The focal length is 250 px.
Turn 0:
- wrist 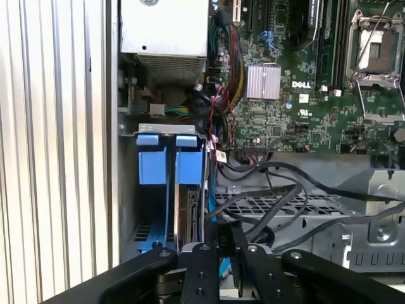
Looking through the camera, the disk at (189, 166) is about 20.2 centimetres away.
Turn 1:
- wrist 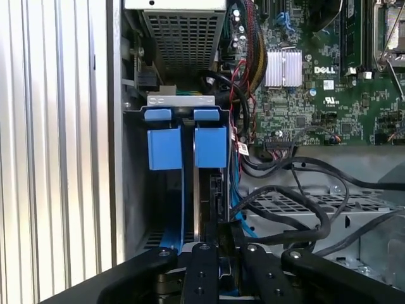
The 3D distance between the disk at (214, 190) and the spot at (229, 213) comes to 2.4 centimetres.
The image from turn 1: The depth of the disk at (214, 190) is 17.1 centimetres.
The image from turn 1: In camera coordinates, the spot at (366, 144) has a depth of 31.6 centimetres.
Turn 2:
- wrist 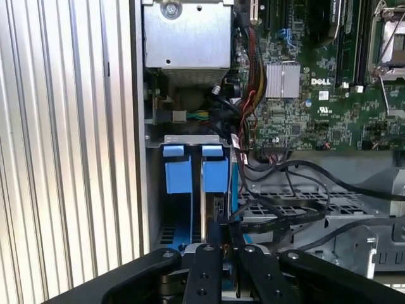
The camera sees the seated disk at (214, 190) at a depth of 20.8 centimetres.
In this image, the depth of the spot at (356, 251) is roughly 24.3 centimetres.
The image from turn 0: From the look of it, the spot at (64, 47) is 32.4 centimetres from the camera.
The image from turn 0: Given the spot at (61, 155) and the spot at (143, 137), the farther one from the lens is the spot at (61, 155).
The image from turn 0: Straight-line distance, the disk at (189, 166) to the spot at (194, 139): 2.2 centimetres.
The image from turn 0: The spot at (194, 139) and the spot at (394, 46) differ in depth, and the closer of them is the spot at (194, 139).
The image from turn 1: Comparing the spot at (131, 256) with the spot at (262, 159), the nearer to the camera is the spot at (131, 256).
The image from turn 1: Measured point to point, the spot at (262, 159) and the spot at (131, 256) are 19.8 centimetres apart.
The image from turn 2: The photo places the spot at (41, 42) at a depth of 32.3 centimetres.
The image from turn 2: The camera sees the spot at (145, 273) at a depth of 8.8 centimetres.
